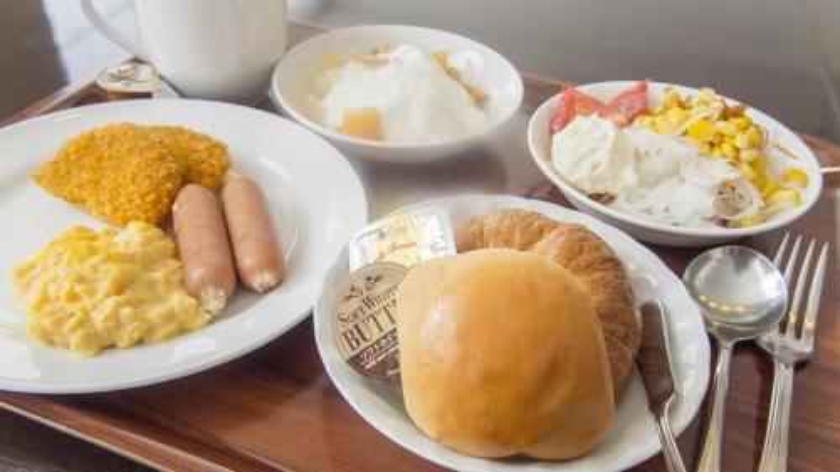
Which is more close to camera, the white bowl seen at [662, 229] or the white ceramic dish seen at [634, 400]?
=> white ceramic dish
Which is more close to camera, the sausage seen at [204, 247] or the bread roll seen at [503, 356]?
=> bread roll
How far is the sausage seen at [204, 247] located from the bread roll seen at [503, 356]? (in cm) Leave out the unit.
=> 17.9
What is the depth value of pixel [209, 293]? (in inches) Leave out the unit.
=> 20.3
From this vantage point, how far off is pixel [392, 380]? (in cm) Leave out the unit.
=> 47.2
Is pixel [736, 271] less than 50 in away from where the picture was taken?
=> yes
